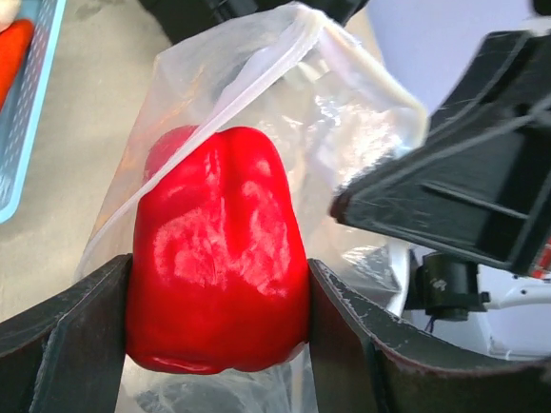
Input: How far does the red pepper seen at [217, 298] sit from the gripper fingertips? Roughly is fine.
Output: That's about 3 cm.
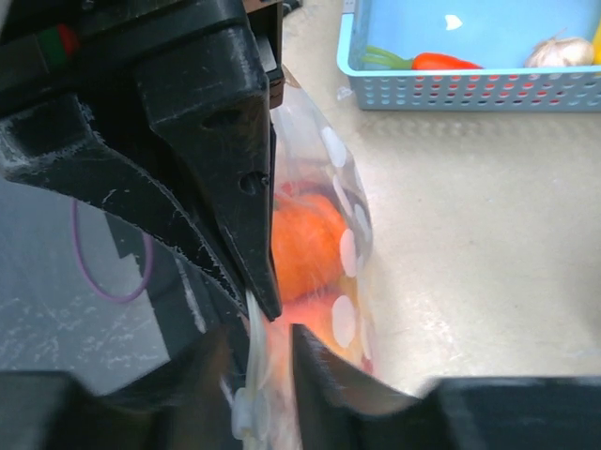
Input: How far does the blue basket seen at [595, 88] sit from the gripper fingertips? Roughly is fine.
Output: That's about 37 cm.
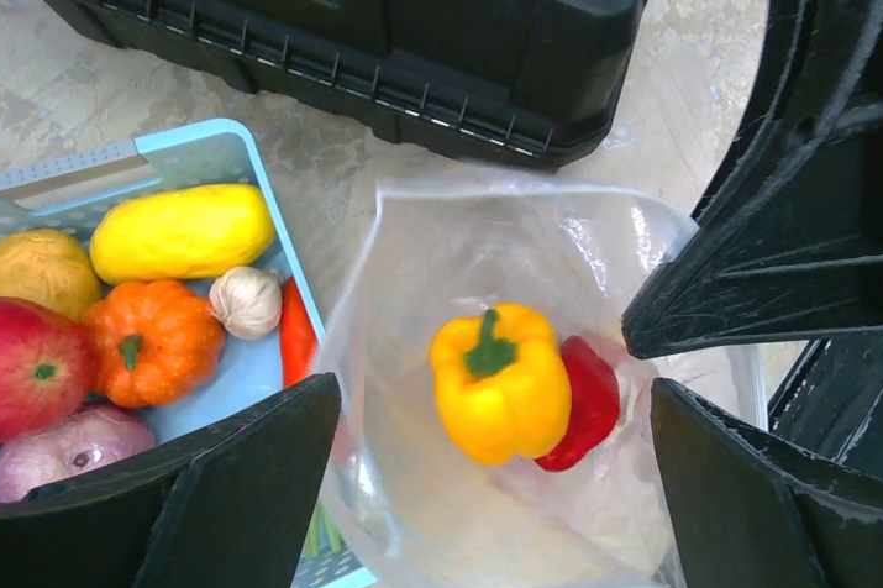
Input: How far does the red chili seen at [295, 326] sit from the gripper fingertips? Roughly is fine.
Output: That's about 27 cm.
